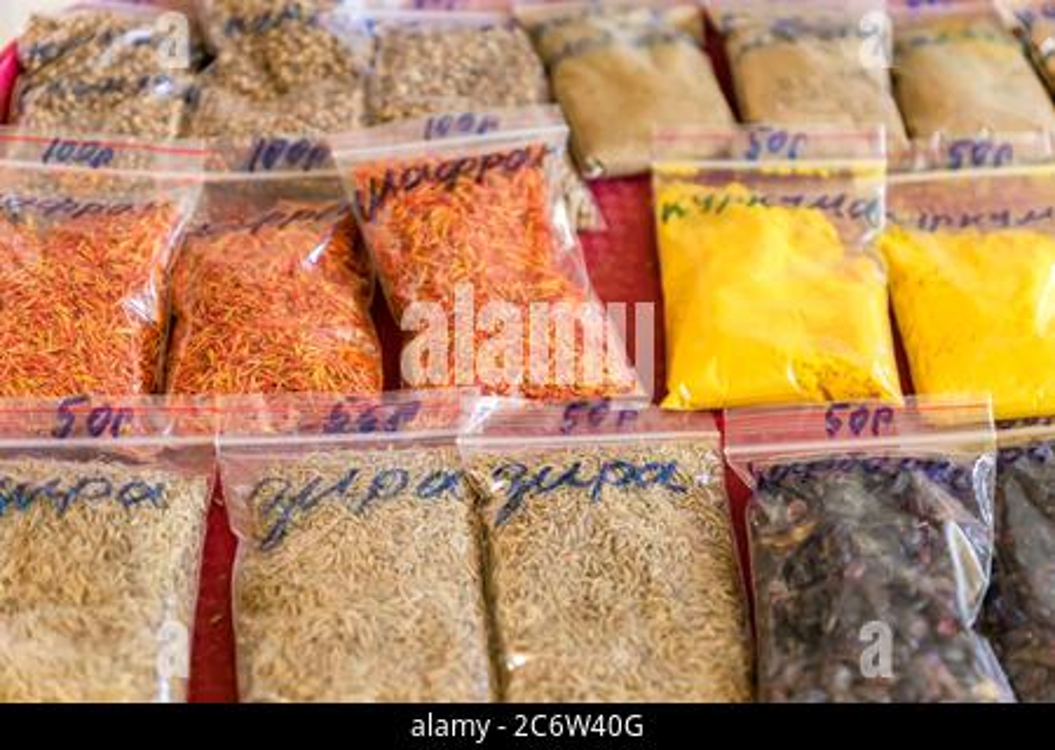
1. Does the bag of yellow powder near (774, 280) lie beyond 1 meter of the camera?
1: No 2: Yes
1
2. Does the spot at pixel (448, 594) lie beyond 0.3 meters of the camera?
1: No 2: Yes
2
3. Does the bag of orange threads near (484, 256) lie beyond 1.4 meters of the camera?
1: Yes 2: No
2
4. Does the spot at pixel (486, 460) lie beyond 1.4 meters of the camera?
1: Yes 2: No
2
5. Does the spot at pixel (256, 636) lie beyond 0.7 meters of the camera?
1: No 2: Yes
1
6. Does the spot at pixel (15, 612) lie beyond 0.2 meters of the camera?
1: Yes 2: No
1
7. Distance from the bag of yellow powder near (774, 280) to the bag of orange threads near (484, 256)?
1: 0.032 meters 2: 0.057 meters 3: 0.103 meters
3
